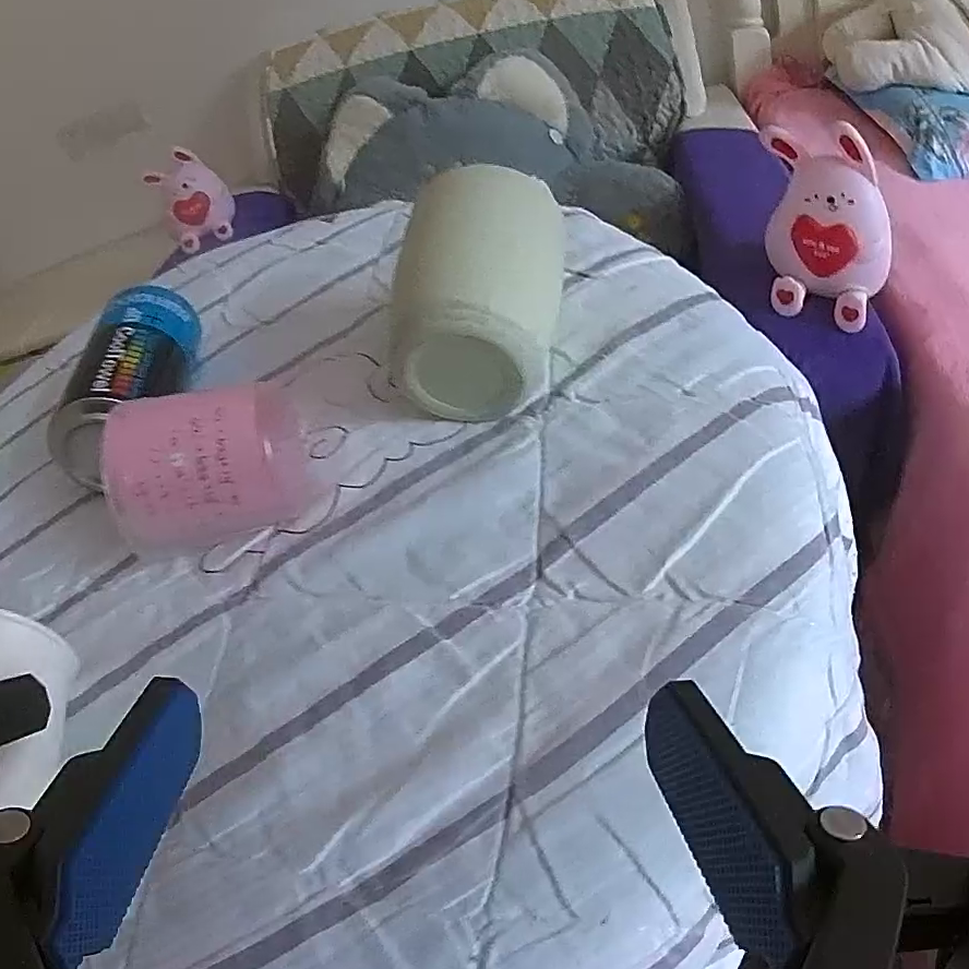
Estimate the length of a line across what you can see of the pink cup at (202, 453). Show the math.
Actual size ≈ 5.8 cm
Edge pixels: (189, 392), (222, 540)
Apparent size = √((222 − 189)² + (540 − 392)²) = 152 px
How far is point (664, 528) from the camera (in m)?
0.212
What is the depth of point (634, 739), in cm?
17.0
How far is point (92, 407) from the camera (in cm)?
28.0
